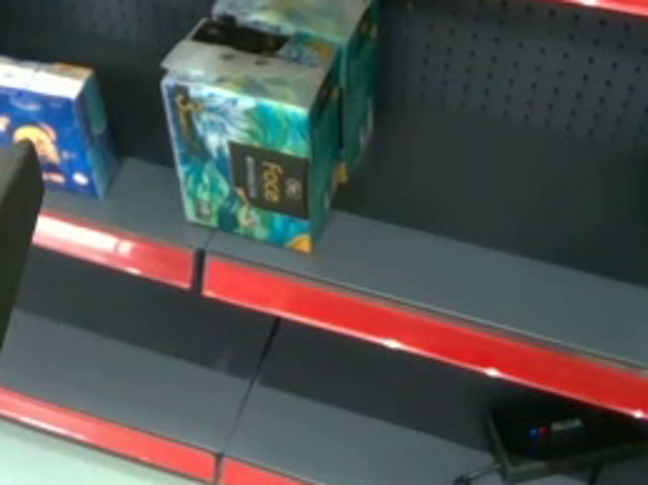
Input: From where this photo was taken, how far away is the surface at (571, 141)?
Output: 87.2 centimeters.
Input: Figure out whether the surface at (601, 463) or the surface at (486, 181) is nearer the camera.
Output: The surface at (486, 181).
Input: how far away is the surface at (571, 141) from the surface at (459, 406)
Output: 37.8 centimeters.
